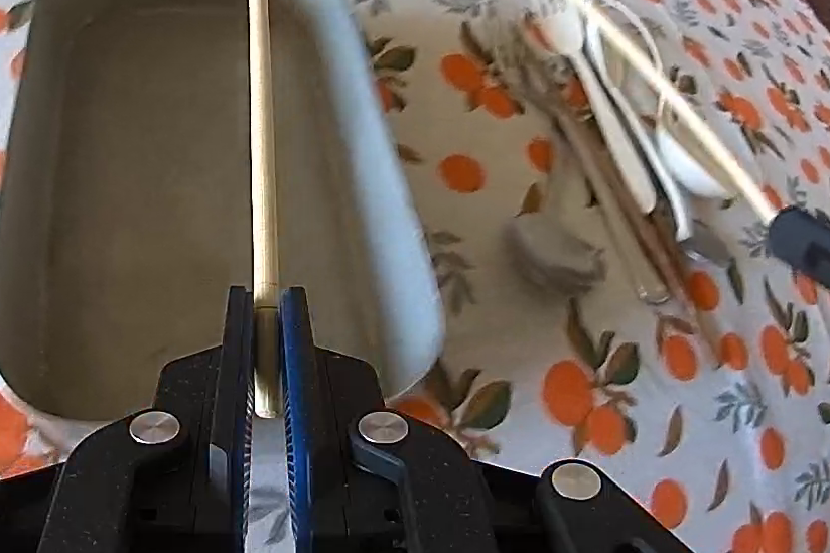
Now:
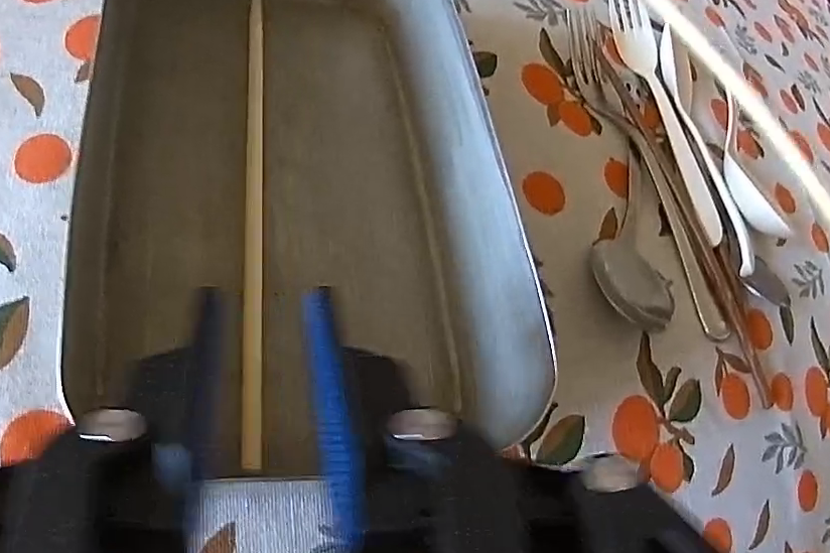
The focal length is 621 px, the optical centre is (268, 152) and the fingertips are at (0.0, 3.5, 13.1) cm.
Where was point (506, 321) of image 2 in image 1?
[404, 294]
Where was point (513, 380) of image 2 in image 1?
[413, 347]
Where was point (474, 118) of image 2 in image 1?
[371, 112]
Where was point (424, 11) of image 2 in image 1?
[329, 18]
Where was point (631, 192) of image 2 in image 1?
[555, 167]
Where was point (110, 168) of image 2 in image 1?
[49, 180]
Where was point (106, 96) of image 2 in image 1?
[41, 116]
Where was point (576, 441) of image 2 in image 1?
[502, 406]
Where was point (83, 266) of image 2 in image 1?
[18, 265]
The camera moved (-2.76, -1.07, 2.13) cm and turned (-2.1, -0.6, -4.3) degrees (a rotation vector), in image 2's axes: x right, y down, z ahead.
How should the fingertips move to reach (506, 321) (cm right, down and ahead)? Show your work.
Match in image 1: (404, 294)
Lens distortion: too large to triangulate
Depth ≈ 16.5 cm
Right of the camera ≈ 6.9 cm
Down from the camera ≈ 4.9 cm
Offset = (right, down, depth) − fingertips = (6.9, 4.9, 16.5) − (0.0, 3.5, 13.1) = (6.9, 1.4, 3.4) cm
Between the fingers? no
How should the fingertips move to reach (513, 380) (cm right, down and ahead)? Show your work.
Match in image 1: (413, 347)
Lens distortion: too large to triangulate
Depth ≈ 15.7 cm
Right of the camera ≈ 6.9 cm
Down from the camera ≈ 6.4 cm
Offset = (right, down, depth) − fingertips = (6.9, 6.4, 15.7) − (0.0, 3.5, 13.1) = (6.9, 2.9, 2.6) cm
Between the fingers? no
